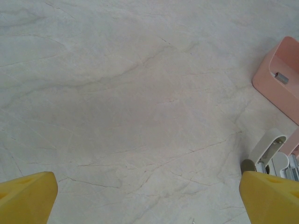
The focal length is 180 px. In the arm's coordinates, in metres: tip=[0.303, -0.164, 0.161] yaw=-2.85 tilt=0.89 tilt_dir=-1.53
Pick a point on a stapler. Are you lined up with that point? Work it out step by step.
Stapler: pixel (269, 148)
Going straight down, the gripper lands at: (112, 186)
Error right in the image ≈ 0.200 m
Error up in the image ≈ 0.045 m
Image right, in the arm's axes = (cos(yaw), sin(yaw)) = (cos(-2.85), sin(-2.85)) = (-0.958, -0.287)
Image up, in the arm's axes = (-sin(yaw), cos(yaw)) = (0.287, -0.958)
Move = error right × image right + error up × image up = 0.200 × (-0.958, -0.287) + 0.045 × (0.287, -0.958) = (-0.179, -0.101) m
New position = tip + move = (0.303, -0.164) + (-0.179, -0.101) = (0.124, -0.265) m
Distance to move = √((-0.179)² + (-0.101)²) = 0.206 m
Lined up (within 0.02 m)? 0.206 ≥ 0.02, so no
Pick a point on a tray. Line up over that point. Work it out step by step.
Tray: pixel (280, 93)
Going straight down, the gripper lands at: (112, 186)
Error right in the image ≈ 0.270 m
Error up in the image ≈ 0.145 m
Image right, in the arm's axes = (cos(yaw), sin(yaw)) = (cos(-2.85), sin(-2.85)) = (-0.958, -0.287)
Image up, in the arm's axes = (-sin(yaw), cos(yaw)) = (0.287, -0.958)
Move = error right × image right + error up × image up = 0.270 × (-0.958, -0.287) + 0.145 × (0.287, -0.958) = (-0.217, -0.216) m
New position = tip + move = (0.303, -0.164) + (-0.217, -0.216) = (0.086, -0.380) m
Distance to move = √((-0.217)² + (-0.216)²) = 0.306 m
Lined up before the move (within 0.02 m)? 0.306 ≥ 0.02, so no
